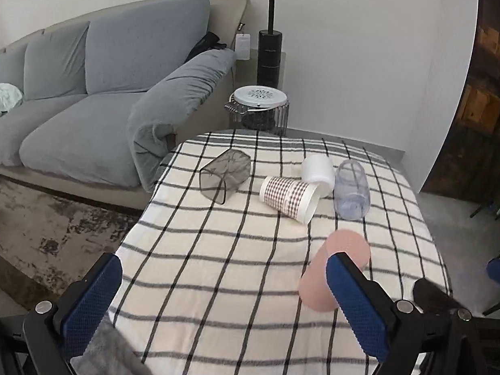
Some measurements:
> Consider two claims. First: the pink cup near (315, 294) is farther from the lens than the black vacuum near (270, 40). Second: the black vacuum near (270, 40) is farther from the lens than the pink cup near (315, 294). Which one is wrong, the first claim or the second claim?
The first claim.
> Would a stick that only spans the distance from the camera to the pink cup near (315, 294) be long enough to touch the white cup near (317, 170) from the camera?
No.
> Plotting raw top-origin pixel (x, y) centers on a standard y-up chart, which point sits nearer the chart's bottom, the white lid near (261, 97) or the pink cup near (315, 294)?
The white lid.
